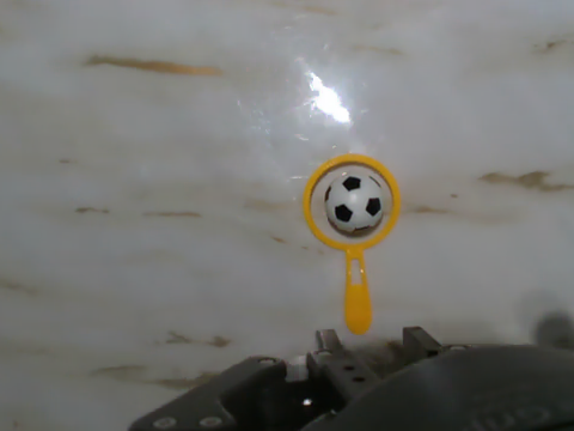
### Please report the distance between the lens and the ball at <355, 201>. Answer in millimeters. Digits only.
301

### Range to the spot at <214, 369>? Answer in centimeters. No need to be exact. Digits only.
34

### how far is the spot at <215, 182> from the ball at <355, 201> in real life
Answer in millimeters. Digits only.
91

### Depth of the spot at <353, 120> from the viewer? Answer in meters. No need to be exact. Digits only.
0.33

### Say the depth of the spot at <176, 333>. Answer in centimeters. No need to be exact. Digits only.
34

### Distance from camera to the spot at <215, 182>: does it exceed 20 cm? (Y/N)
Y

